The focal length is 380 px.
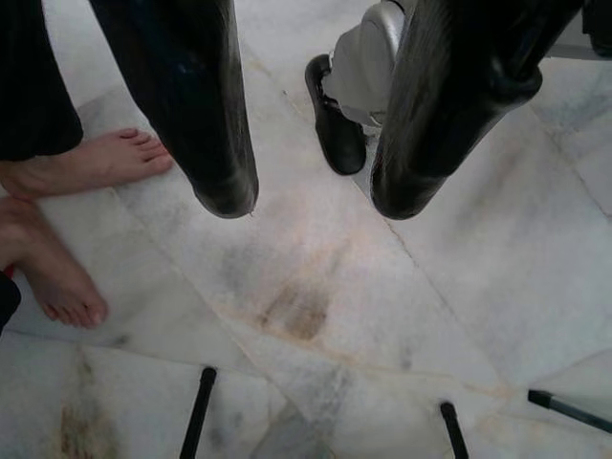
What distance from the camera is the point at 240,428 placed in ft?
2.108

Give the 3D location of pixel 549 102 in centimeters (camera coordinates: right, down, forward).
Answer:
(41.1, -22.0, 64.1)

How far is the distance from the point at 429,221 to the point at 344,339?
0.809 feet

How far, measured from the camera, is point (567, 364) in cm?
66.9

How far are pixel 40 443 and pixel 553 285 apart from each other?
0.902 metres

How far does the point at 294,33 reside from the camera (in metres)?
0.607

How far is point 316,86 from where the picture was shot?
0.574 m

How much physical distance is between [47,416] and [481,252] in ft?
2.529

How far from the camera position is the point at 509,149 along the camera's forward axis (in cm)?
64.1

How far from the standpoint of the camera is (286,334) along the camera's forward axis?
0.642 m

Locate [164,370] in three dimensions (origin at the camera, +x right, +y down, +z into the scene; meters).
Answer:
(-0.233, 0.227, 0.629)

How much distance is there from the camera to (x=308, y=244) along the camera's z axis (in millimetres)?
635

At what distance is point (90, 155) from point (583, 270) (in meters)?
0.829

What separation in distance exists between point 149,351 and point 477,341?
55.7cm

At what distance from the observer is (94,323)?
1.992ft

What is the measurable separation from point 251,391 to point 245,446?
9.6cm

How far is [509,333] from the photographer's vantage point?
661 mm

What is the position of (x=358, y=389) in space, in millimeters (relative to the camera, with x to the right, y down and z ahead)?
(90, 268, 654)
